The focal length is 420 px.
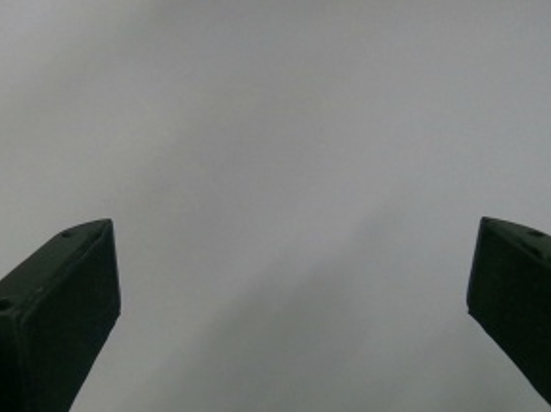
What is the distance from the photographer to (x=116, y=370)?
5.40 inches

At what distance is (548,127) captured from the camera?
0.503 ft

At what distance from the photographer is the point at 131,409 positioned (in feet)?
0.430

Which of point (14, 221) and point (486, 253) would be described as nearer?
point (486, 253)

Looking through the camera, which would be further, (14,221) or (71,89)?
(71,89)

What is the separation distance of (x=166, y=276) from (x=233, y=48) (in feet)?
0.362

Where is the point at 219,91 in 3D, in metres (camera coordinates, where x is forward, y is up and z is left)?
(0.183, 0.051, 0.025)

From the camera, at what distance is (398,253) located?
14.1 cm

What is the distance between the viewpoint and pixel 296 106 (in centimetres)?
17.4

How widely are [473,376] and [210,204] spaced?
0.339ft

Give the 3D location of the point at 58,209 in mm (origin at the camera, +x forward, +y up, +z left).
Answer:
(169, -2, 92)

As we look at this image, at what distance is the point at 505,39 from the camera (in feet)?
0.566

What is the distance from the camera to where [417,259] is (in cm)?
13.9

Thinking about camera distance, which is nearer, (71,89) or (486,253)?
(486,253)

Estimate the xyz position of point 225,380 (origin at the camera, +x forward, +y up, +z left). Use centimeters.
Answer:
(13.1, -5.6, 1.6)

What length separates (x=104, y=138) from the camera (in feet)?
0.598

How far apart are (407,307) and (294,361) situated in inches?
1.56

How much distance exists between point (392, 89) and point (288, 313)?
0.098 meters

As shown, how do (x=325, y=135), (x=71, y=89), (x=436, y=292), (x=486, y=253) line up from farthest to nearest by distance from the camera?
(x=71, y=89) > (x=325, y=135) > (x=436, y=292) > (x=486, y=253)

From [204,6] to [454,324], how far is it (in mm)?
183

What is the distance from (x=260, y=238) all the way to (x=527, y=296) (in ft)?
0.286

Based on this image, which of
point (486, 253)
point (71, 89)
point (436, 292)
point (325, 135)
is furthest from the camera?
point (71, 89)

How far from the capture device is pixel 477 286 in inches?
3.85
